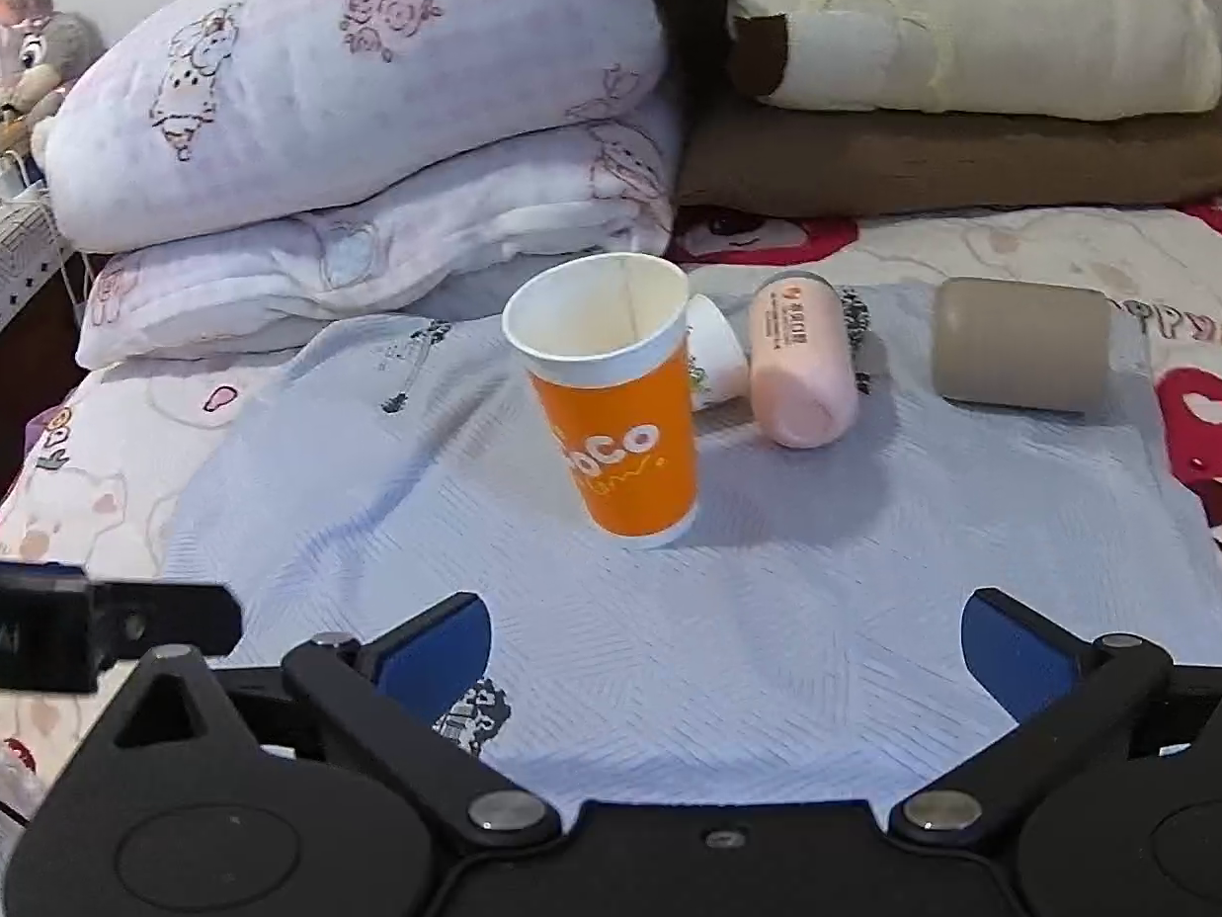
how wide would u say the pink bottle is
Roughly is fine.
6 cm
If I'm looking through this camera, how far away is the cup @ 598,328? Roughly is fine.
36 cm
